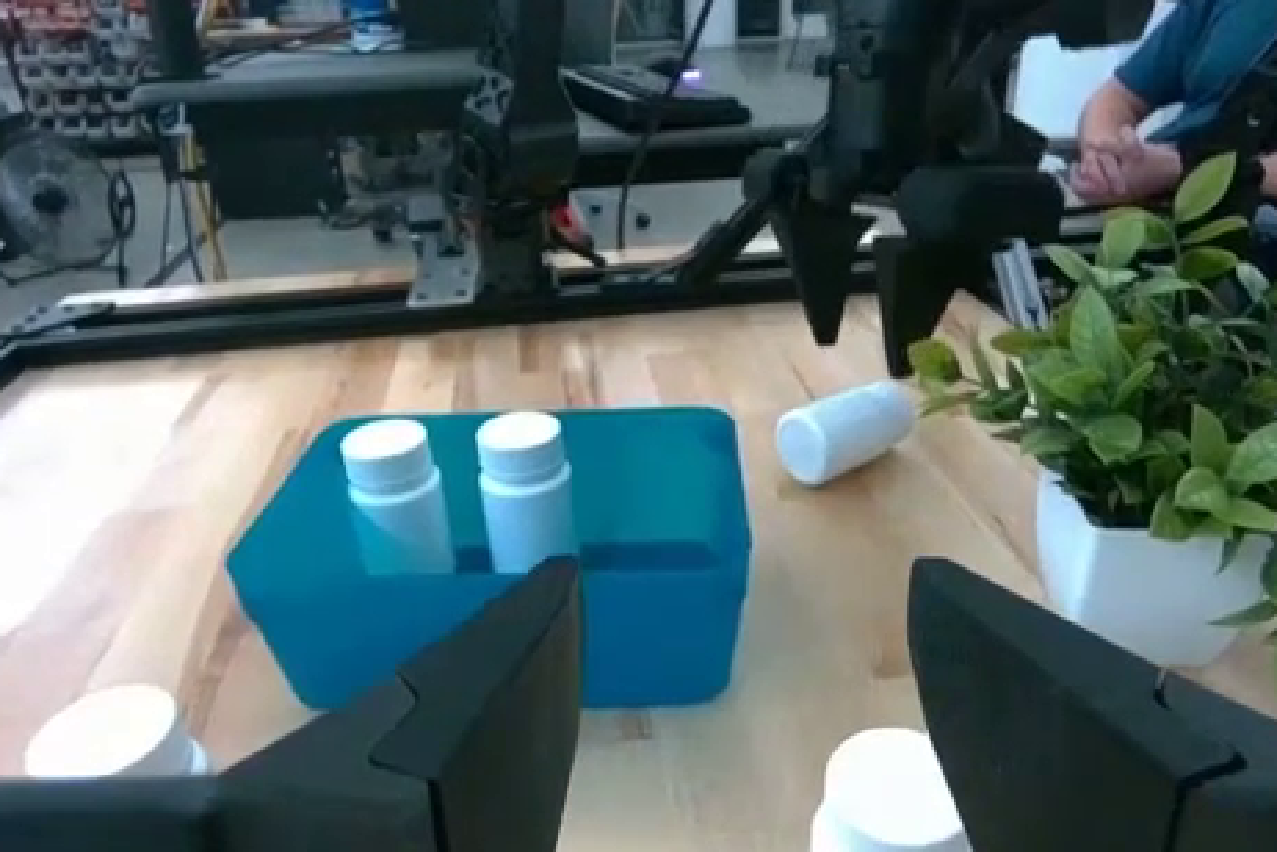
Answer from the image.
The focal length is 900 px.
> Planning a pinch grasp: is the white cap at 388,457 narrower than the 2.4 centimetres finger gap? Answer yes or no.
no
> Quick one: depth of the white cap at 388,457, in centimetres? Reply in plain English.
The estimated depth of the white cap at 388,457 from the camera is 36.7 centimetres.
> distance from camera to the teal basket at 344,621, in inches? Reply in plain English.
The teal basket at 344,621 sits 12.3 inches from the camera.
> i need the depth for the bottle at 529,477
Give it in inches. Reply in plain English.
From the lens, the bottle at 529,477 is about 14.8 inches away.
